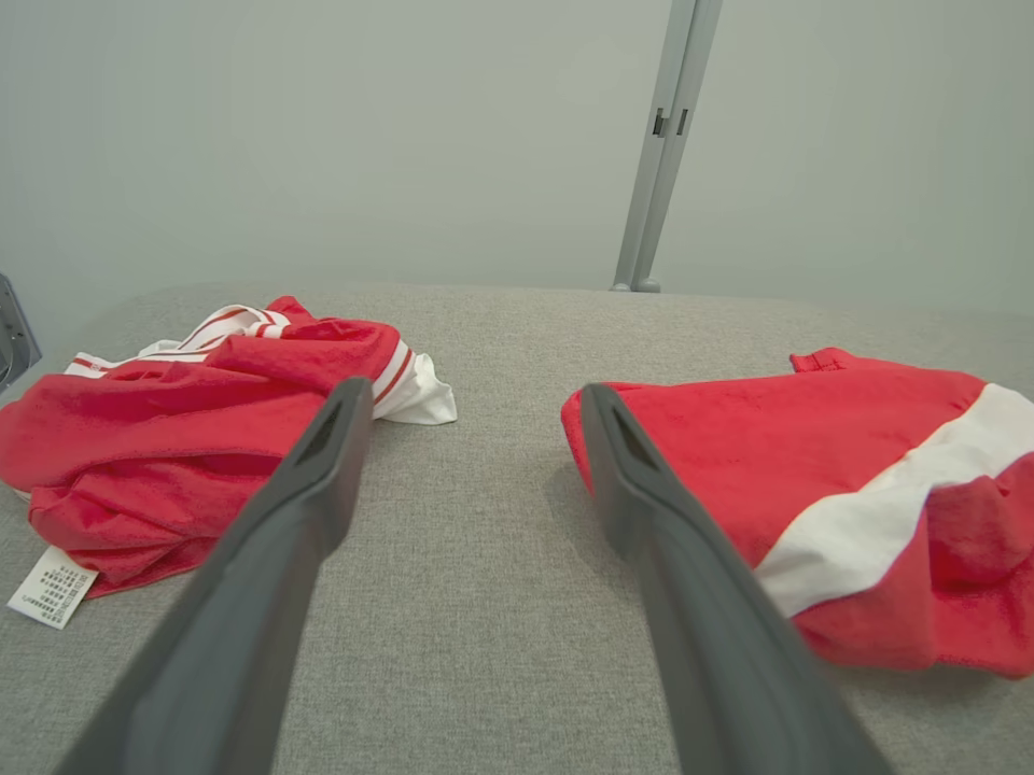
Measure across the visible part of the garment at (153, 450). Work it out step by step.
True size ~ 16.4 cm
Edges: (31, 521), (377, 323)
Size in the image = sqrt((377 - 31)**2 + (521 - 323)**2) = 399 px
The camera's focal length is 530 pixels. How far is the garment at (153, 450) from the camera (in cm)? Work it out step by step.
Distance from the camera = focal length * true size / size in the image = 530 * 16.4 / 399 = 21.8 cm
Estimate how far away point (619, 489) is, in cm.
8.0
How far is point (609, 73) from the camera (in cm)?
64.5
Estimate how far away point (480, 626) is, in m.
0.215
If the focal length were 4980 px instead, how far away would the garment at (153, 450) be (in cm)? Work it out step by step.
Distance from the camera = focal length * true size / size in the image = 4980 * 16.4 / 399 = 204.7 cm
